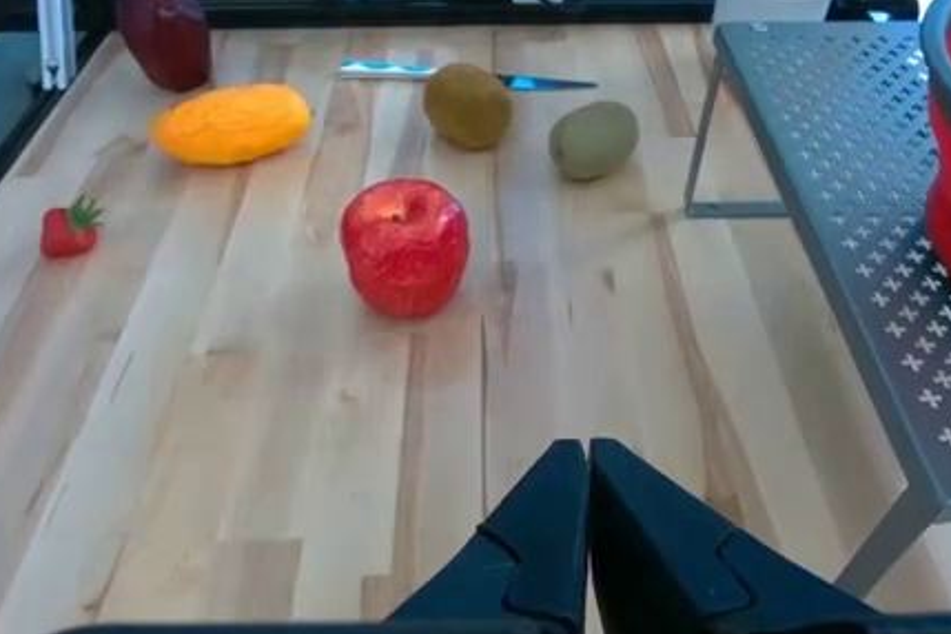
Q1. To stop the strawberry located at (72, 225) from being pushed sideways into the red apple, which side of the strawberry located at (72, 225) should a stopper go on, left or right, as the camera sees it?
A1. right

Q2. If the strawberry located at (72, 225) were pushed directly away from the red apple, would it move to the right or left in the image?
A2. left

